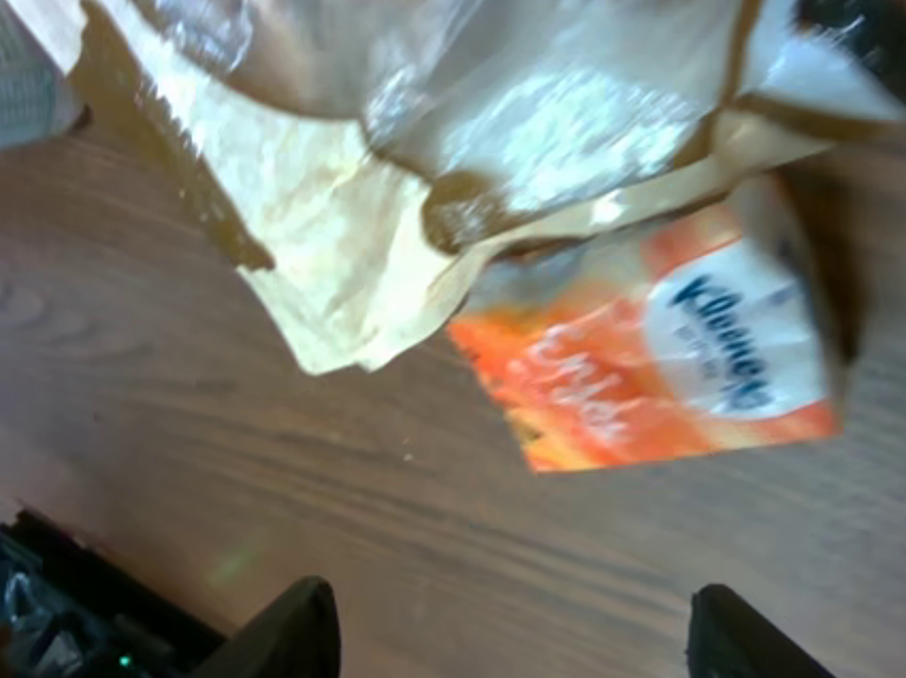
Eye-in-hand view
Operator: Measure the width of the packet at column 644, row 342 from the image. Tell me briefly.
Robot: Somewhere near 48 millimeters.
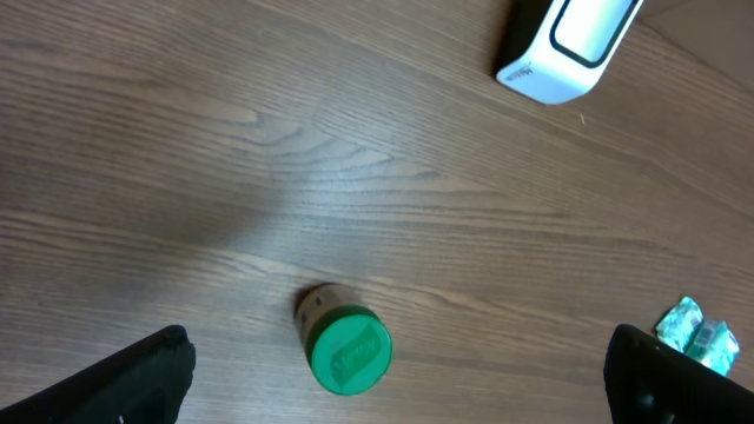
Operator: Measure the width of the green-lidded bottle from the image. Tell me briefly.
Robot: Somewhere near 60 millimeters.
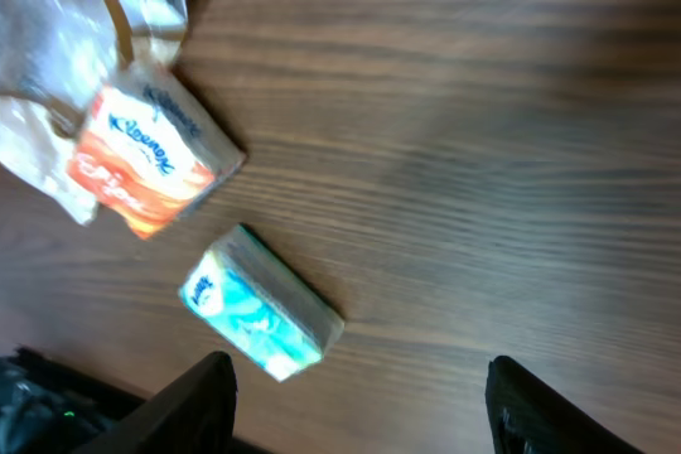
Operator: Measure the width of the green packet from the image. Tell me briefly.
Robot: Somewhere near 48 millimeters.
